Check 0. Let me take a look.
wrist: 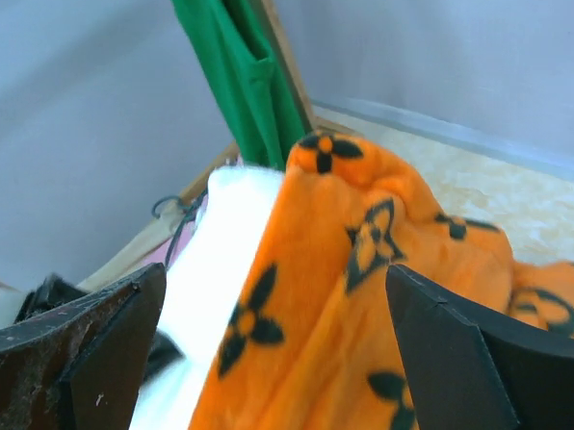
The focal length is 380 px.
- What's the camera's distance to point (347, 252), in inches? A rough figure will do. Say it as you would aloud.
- nine inches
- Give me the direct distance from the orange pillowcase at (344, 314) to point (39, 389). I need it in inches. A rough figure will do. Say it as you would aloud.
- seven inches
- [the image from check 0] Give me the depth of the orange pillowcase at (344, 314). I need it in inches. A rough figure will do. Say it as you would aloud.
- nine inches
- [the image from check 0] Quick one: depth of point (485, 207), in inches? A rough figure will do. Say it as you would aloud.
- twenty-one inches
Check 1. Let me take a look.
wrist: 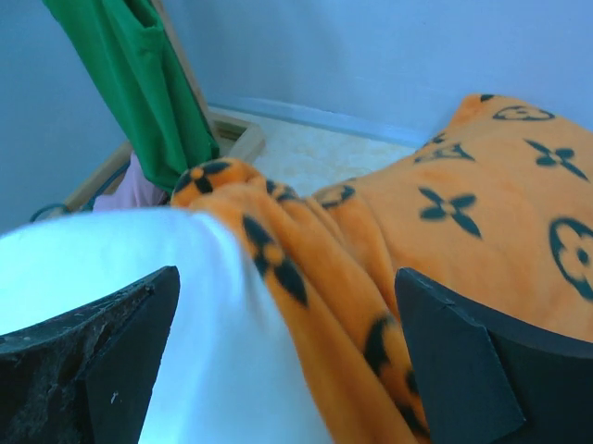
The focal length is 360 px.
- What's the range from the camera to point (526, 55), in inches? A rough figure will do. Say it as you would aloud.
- eighteen inches
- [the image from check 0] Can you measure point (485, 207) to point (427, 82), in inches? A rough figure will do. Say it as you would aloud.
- nine inches
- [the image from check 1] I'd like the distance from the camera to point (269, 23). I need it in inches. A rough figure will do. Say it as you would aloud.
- twenty-four inches
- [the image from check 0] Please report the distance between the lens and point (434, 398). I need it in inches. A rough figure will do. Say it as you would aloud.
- four inches
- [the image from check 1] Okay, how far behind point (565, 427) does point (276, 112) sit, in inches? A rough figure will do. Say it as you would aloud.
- twenty-six inches
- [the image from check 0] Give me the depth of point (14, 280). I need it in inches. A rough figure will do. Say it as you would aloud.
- twenty-five inches
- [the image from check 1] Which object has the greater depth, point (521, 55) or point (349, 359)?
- point (521, 55)
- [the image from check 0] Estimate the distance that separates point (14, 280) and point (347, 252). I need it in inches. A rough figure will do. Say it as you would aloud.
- twenty-six inches
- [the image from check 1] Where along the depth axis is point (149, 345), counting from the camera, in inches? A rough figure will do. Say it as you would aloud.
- five inches
